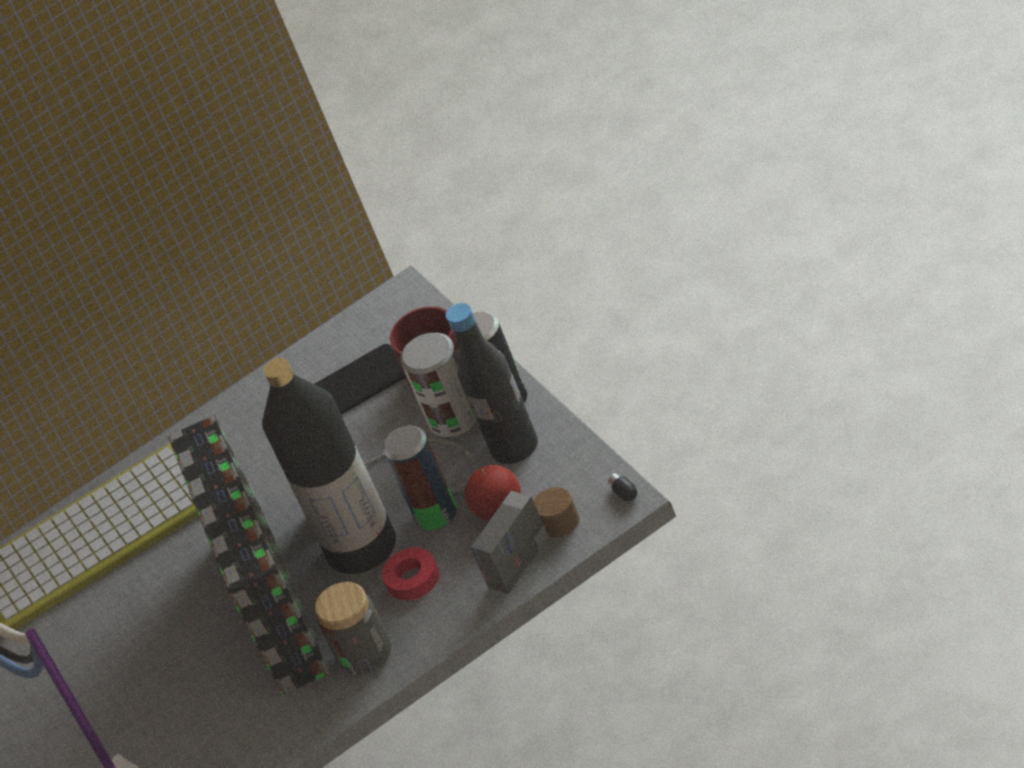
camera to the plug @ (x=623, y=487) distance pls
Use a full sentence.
The plug @ (x=623, y=487) appears at a camera distance of 4.2 m.
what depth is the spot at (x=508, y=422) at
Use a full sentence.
Relative to the camera, the spot at (x=508, y=422) sits at a depth of 4.2 m.
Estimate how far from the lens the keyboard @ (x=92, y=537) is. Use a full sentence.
The scene depth at the keyboard @ (x=92, y=537) is 4.4 m.
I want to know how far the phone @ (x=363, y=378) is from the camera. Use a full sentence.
The distance between the lens and the phone @ (x=363, y=378) is 4.4 m.
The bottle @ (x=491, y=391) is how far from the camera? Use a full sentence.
The scene depth at the bottle @ (x=491, y=391) is 4.2 m.
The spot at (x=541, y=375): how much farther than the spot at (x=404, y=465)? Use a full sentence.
Measured from the camera, the spot at (x=541, y=375) sits behind the spot at (x=404, y=465) by 1.2 m.
